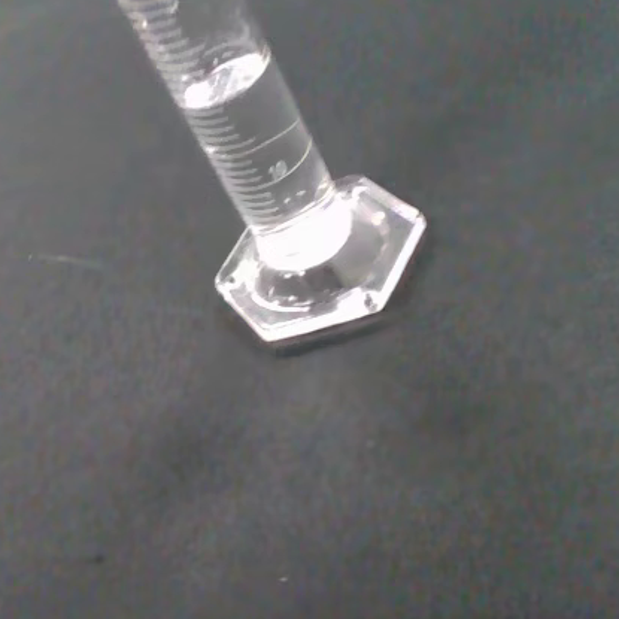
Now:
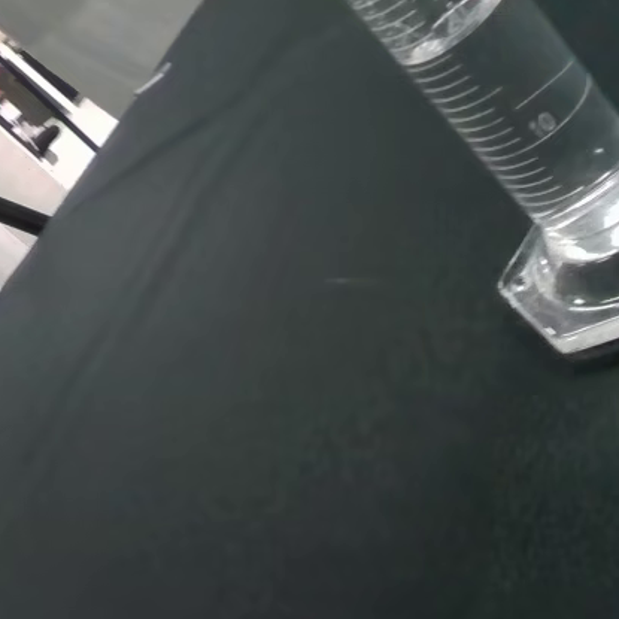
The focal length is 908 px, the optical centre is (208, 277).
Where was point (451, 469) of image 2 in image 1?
[176, 430]
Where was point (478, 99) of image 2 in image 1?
[236, 144]
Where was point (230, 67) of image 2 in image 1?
out of view
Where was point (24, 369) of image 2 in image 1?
out of view
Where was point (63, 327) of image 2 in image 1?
out of view
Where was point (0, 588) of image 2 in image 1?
out of view
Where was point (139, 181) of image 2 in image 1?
out of view
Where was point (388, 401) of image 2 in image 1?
[116, 372]
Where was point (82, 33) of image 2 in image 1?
out of view
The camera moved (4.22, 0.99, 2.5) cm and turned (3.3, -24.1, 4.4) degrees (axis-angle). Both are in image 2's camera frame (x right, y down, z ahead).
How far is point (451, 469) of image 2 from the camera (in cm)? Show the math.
Same point in image 1: (176, 430)
Lens distortion: small
With the camera's turn undone = (176, 430) rotated by (-3.3, 24.1, -4.4) degrees = (594, 486)
Shift in x = 594 − 451 = 143 px
Pixels from centre = 594 − 208 = 386 px
Depth = (focal length × move right − pixels from centre × move ahead) ÷ shift = (908 × 4.22 − 386 × 2.5) ÷ 143 = (3831.76 − 965) ÷ 143 = 2866.76 ÷ 143 = 20.0 cm
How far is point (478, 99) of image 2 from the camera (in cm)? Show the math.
Same point in image 1: (236, 144)
Lens distortion: small
With the camera's turn undone = (236, 144) rotated by (-3.3, 24.1, -4.4) degrees = (636, 169)
Shift in x = 636 − 478 = 158 px
Pixels from centre = 636 − 208 = 428 px
Depth = (focal length × move right − pixels from centre × move ahead) ÷ shift = (908 × 4.22 − 428 × 2.5) ÷ 158 = (3831.76 − 1070) ÷ 158 = 2761.76 ÷ 158 = 17.5 cm
